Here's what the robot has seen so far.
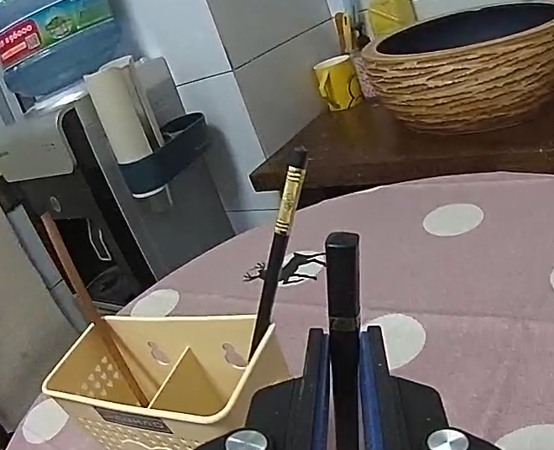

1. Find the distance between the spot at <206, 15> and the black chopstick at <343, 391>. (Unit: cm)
The segment joining the spot at <206, 15> and the black chopstick at <343, 391> has a length of 89.0 centimetres.
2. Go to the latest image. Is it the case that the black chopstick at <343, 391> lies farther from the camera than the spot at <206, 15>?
Nope.
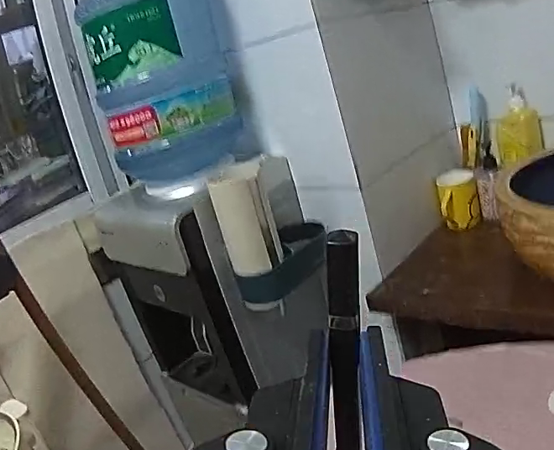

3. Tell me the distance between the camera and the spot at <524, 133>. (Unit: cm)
The spot at <524, 133> appears at a camera distance of 98.6 centimetres.
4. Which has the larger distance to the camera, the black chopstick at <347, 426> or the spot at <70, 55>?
As for the black chopstick at <347, 426> and the spot at <70, 55>, the farther away is the spot at <70, 55>.
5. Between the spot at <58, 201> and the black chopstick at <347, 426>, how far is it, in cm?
Between the black chopstick at <347, 426> and the spot at <58, 201>, the distance is 109.7 centimetres.
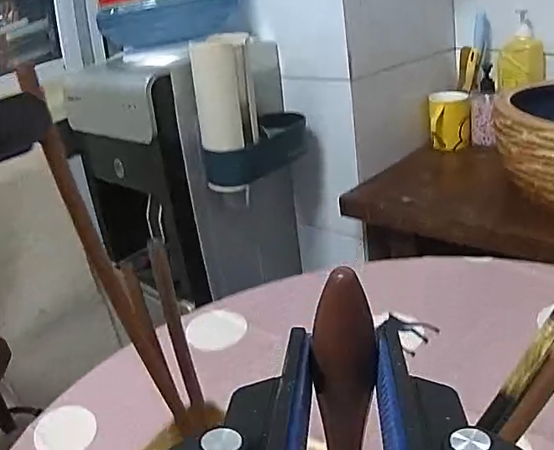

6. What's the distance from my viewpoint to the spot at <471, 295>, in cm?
By my estimate, the spot at <471, 295> is 54.6 centimetres from the camera.
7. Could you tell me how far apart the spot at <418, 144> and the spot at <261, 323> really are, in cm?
Straight-line distance, the spot at <418, 144> to the spot at <261, 323>: 61.2 centimetres.
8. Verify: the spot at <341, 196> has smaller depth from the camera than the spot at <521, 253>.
Nope.
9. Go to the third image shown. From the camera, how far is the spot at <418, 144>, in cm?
Seen from the camera, the spot at <418, 144> lies at a depth of 102.1 centimetres.
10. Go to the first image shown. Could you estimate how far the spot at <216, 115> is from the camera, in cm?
The camera sees the spot at <216, 115> at a depth of 101.0 centimetres.
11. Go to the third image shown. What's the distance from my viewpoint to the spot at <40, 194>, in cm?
The camera is separated from the spot at <40, 194> by 97.7 centimetres.
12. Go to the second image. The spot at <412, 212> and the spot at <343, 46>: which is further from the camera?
Measured from the camera, the farther of the spot at <412, 212> and the spot at <343, 46> is the spot at <412, 212>.
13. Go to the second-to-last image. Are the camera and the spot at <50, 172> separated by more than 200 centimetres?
Nope.
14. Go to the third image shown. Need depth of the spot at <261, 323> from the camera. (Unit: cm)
The estimated depth of the spot at <261, 323> from the camera is 56.8 centimetres.
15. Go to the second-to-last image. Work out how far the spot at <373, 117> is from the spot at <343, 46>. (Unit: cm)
The distance from the spot at <373, 117> to the spot at <343, 46> is 15.0 centimetres.
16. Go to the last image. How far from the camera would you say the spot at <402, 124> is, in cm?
The estimated depth of the spot at <402, 124> from the camera is 96.9 centimetres.
